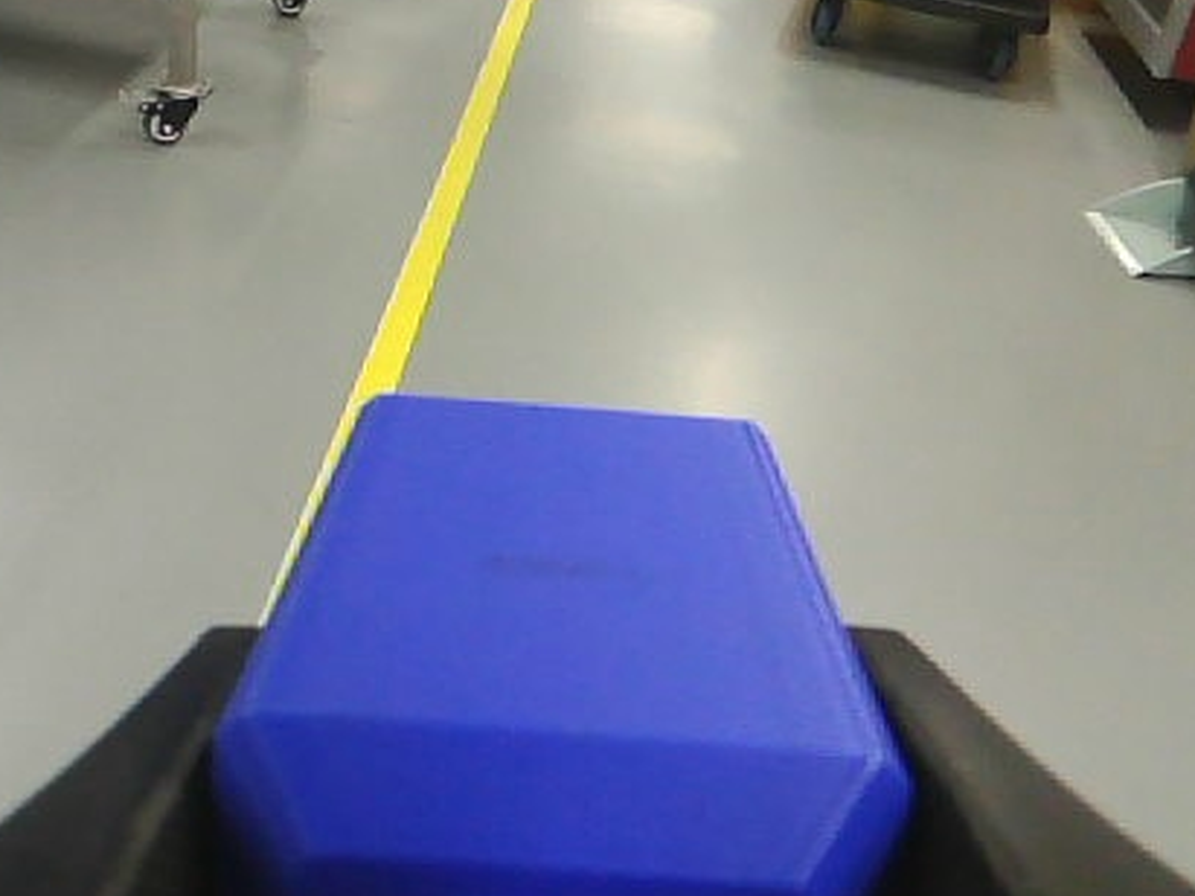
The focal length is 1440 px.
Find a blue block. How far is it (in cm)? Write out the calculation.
Pixel: (556, 763)
Edge pixels: (216, 757), (896, 757)
Size in the image = 896 - 216 = 680 px
True size ≈ 4.4 cm
Distance from the camera = focal length × true size / size in the image = 1440 × 4.4 / 680 = 9.3 cm
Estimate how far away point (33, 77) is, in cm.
268.8
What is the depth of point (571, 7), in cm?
347.9
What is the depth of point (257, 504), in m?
1.743
